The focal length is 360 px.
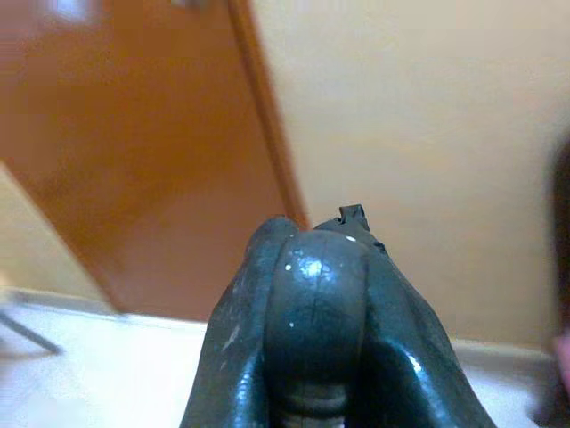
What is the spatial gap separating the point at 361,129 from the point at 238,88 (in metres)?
0.224

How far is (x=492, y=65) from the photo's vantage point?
0.482 metres

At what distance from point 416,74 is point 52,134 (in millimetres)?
822

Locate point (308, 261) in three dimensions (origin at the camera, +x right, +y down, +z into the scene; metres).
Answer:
(0.004, 0.009, 0.061)

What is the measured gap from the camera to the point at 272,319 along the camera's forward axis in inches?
2.27

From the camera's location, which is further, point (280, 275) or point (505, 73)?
point (505, 73)

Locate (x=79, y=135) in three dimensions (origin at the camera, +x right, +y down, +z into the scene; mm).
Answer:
(-480, -168, 839)

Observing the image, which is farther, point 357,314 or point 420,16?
point 420,16

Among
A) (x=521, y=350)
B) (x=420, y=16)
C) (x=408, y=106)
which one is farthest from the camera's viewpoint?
(x=521, y=350)

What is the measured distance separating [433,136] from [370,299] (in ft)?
1.831

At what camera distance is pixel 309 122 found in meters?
0.629

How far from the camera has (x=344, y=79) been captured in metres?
0.560

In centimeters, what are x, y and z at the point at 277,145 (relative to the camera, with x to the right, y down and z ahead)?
(-1.6, -11.5, 67.6)

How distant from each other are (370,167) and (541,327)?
0.508m

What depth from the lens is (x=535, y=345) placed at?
30.34 inches

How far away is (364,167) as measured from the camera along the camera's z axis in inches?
25.16

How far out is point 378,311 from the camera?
6.1 cm

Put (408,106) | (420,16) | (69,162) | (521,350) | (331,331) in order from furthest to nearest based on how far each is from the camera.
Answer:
(69,162) > (521,350) > (408,106) > (420,16) > (331,331)

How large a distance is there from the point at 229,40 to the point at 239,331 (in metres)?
0.603

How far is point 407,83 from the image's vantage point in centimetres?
53.0

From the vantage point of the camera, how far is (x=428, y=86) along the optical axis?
52.4cm

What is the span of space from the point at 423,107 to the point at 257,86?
26.9 cm

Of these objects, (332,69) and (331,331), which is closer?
(331,331)
